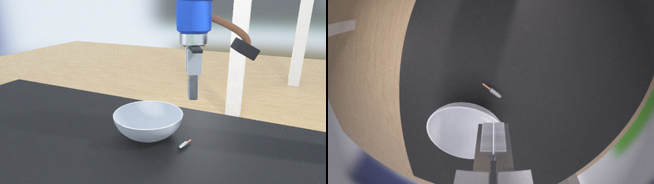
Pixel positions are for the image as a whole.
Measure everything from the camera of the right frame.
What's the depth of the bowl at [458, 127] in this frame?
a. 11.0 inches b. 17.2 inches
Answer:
a
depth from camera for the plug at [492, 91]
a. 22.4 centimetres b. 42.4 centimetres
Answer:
a
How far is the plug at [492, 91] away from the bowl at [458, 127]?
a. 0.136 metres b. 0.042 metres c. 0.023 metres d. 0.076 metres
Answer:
a
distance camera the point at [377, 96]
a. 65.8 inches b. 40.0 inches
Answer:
b
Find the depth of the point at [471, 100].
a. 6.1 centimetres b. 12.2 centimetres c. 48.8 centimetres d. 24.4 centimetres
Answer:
d
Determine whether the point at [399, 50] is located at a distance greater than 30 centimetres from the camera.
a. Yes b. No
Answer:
a
